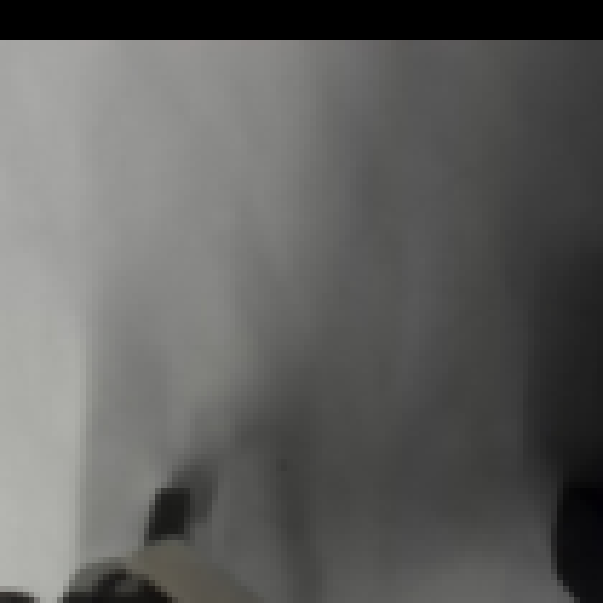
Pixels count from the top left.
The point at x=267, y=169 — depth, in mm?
The point at x=267, y=169 sits about 144 millimetres away.
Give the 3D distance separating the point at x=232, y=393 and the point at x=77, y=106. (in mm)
Roughly 66 millimetres in a straight line.
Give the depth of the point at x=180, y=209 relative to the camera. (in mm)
145 millimetres.
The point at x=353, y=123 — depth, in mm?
I'd estimate 143 millimetres.
